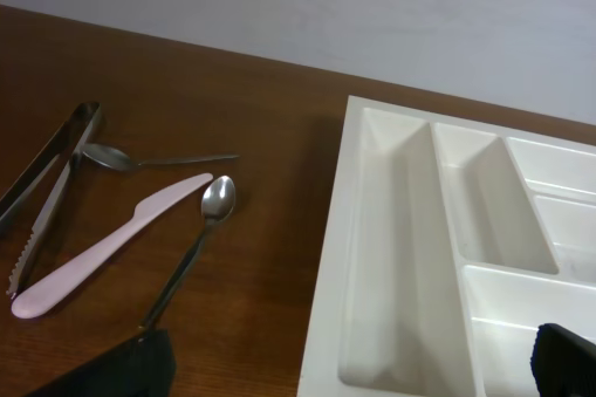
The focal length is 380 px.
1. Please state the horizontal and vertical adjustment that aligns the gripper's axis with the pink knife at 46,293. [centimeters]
To center the pink knife at 46,293 on the tool axis, the gripper moves 19.0 centimeters left and 7.5 centimeters down.
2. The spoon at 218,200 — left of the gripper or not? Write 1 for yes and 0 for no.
1
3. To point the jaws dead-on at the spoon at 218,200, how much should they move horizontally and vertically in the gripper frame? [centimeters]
The alignment correction needed for the spoon at 218,200 in the gripper frame is 11.1 centimeters left and 5.5 centimeters down.
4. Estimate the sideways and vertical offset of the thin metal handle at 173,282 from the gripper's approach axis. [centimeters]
The gripper should go 12.5 centimeters left and 8.7 centimeters down.
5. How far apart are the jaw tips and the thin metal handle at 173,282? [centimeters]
20.8 centimeters, roughly.
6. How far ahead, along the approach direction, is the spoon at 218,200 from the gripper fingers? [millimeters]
Looks like 209 millimeters.
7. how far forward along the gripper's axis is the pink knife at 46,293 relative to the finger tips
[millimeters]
Looks like 114 millimeters.
